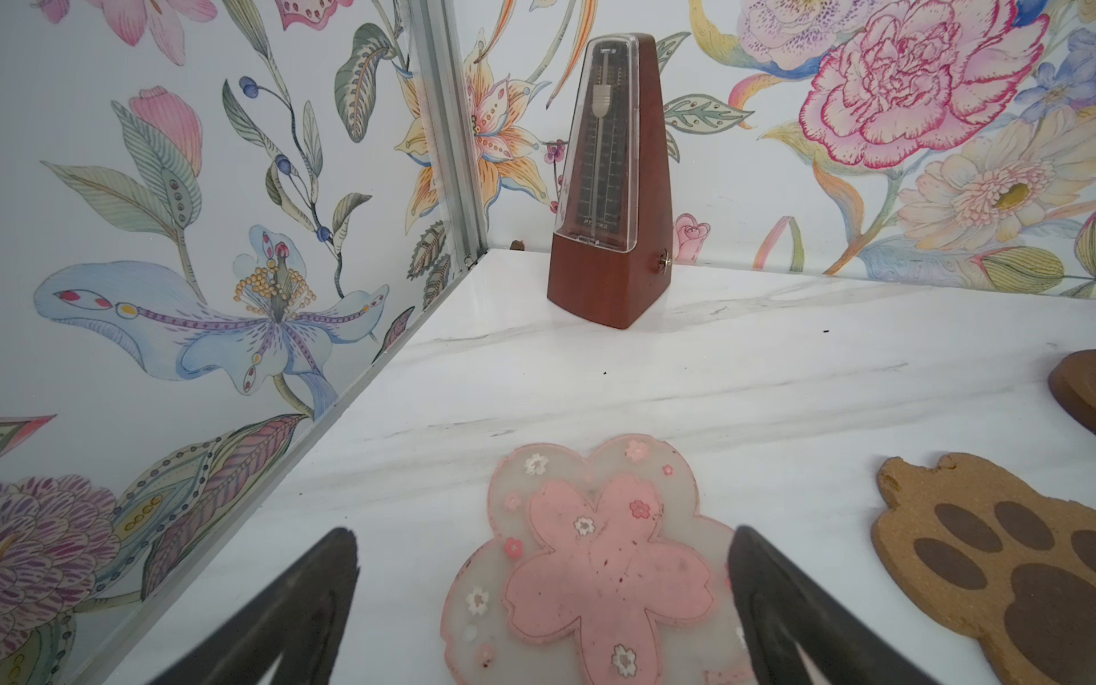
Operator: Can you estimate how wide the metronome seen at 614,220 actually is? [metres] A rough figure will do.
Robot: About 0.09 m.
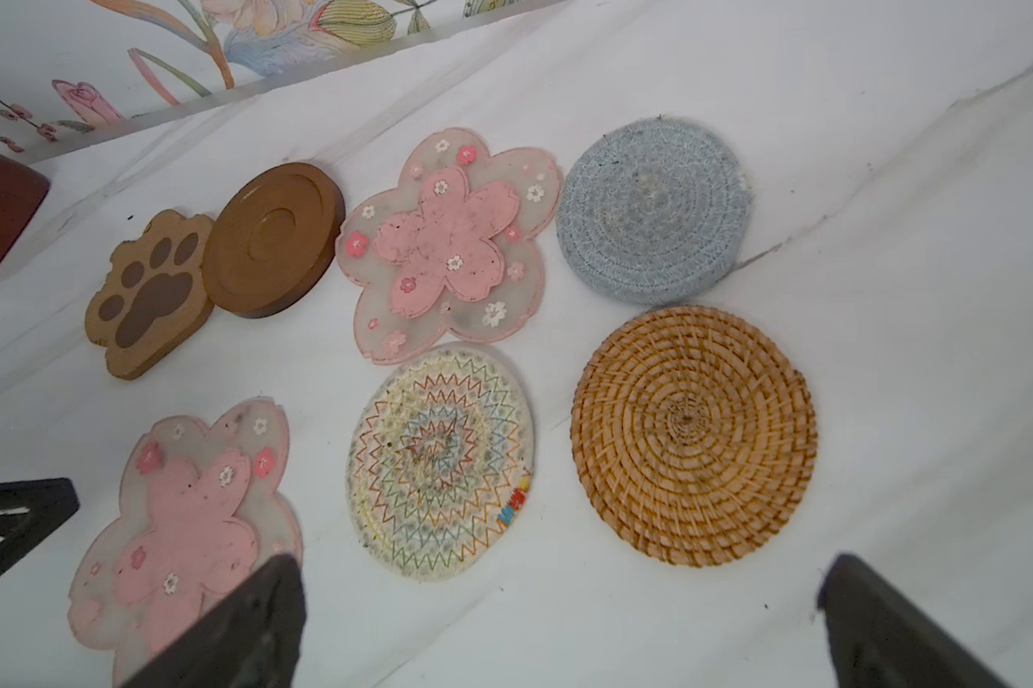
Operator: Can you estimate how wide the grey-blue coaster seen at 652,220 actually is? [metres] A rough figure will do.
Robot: About 0.10 m.
